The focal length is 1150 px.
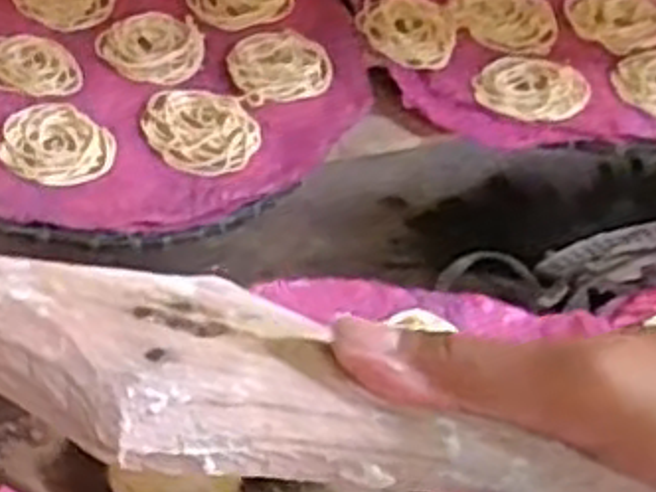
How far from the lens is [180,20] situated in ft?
2.654

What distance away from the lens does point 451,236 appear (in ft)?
4.282

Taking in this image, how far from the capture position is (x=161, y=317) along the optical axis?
31.0cm

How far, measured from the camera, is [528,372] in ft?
0.930

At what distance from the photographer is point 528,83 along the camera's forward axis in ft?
2.707

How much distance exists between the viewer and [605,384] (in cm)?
27.9

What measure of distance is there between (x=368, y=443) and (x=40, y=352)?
3.47 inches

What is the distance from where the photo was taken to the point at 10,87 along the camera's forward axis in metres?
0.737

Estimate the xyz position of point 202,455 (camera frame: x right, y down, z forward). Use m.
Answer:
(-0.032, 0.053, 0.289)

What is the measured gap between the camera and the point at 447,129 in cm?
78.8

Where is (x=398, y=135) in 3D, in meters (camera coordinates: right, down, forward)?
(0.044, -0.075, 0.808)

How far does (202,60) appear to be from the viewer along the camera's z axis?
796 mm

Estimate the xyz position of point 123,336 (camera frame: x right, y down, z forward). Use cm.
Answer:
(-5.4, 2.4, 30.1)
